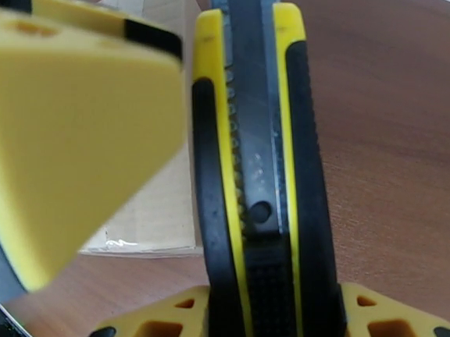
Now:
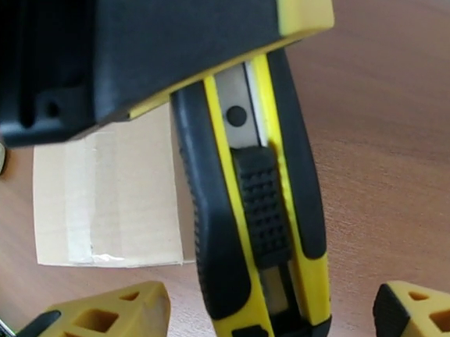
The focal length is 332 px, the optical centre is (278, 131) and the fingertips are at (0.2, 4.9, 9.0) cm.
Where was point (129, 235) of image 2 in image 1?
[144, 221]
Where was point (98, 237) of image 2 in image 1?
[113, 223]
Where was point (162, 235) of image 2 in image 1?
[175, 222]
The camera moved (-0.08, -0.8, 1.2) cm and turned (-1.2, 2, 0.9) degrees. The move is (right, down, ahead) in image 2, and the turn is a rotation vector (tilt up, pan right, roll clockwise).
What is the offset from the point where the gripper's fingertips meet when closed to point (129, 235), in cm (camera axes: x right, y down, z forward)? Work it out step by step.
Match in image 1: (144, 221)
Lens distortion: too large to triangulate
Depth ≈ 17.7 cm
Right of the camera ≈ -9.0 cm
Down from the camera ≈ 6.3 cm
From the fingertips = (right, down, depth) − fingertips = (-9.0, 6.3, 17.7) − (0.2, 4.9, 9.0) = (-9.2, 1.4, 8.7) cm
Between the fingers? no
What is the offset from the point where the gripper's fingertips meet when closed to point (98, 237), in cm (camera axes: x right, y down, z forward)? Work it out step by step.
Match in image 1: (113, 223)
Lens distortion: too large to triangulate
Depth ≈ 17.8 cm
Right of the camera ≈ -11.5 cm
Down from the camera ≈ 6.8 cm
From the fingertips = (right, down, depth) − fingertips = (-11.5, 6.8, 17.8) − (0.2, 4.9, 9.0) = (-11.7, 1.9, 8.8) cm
Between the fingers? no
